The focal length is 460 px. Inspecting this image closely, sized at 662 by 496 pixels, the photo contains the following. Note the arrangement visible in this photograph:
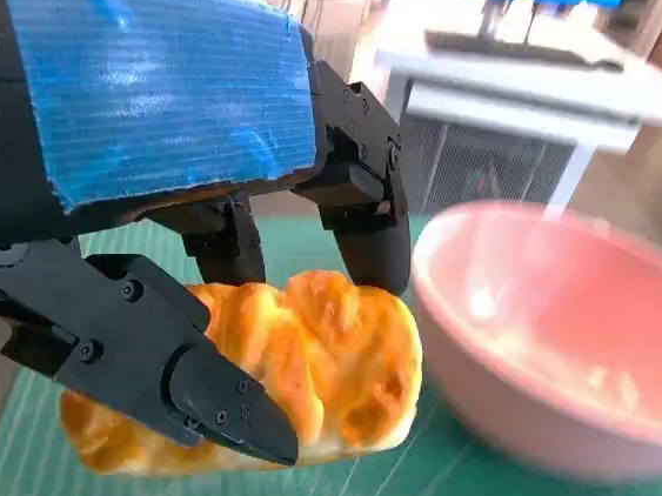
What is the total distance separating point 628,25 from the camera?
161.60 inches

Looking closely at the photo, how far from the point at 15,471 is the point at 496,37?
1.327 m

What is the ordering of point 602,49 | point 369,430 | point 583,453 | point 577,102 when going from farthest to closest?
point 602,49 → point 577,102 → point 583,453 → point 369,430

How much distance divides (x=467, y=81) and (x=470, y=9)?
485 mm

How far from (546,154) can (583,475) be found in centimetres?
132.0

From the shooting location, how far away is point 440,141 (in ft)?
4.647

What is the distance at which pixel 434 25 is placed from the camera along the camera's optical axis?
1265mm

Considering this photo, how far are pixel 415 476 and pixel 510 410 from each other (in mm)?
71

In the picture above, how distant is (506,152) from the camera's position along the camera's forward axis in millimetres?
1411

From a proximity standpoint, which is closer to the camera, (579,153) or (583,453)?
(583,453)

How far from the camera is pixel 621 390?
0.308m

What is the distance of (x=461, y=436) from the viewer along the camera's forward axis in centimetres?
28.9

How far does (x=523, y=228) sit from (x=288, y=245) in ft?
0.666

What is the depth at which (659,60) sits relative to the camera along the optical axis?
147.93 inches

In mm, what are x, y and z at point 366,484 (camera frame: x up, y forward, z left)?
(-130, 254, -19)

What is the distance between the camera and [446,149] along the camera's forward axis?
1.437 m

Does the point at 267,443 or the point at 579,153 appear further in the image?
the point at 579,153

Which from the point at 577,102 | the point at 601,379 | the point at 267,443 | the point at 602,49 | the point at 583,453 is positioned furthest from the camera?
the point at 602,49

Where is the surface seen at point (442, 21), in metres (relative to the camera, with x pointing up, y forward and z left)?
(0.644, 1.308, -0.317)

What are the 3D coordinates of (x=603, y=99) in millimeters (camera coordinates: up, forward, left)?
(326, 1018, -596)

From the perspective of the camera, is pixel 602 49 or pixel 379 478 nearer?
pixel 379 478

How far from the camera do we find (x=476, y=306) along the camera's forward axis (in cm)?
36.2

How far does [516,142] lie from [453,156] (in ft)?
0.609
